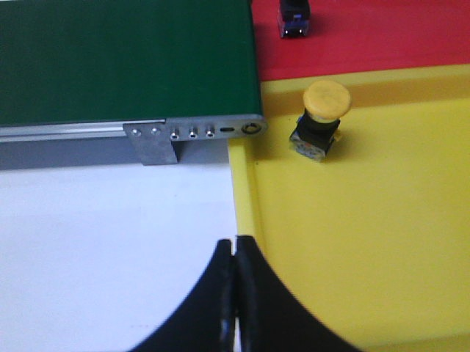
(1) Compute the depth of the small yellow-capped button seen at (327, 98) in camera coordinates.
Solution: Estimated at 280 mm.
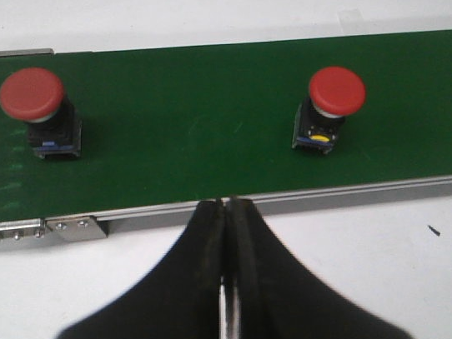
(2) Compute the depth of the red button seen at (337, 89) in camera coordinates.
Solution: Estimated at 258 mm.
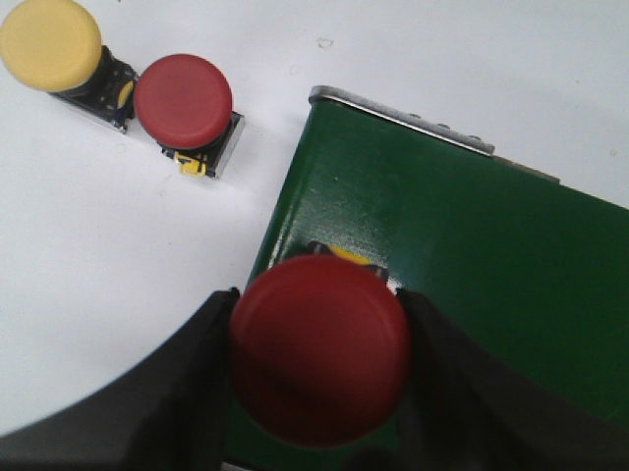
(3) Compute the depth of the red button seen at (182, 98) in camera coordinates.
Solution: Estimated at 192 mm.
